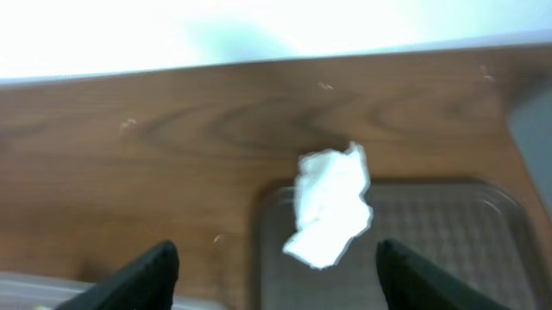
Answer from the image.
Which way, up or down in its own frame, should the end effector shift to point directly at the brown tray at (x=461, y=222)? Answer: down
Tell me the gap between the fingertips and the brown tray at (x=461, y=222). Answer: approx. 29.6 centimetres
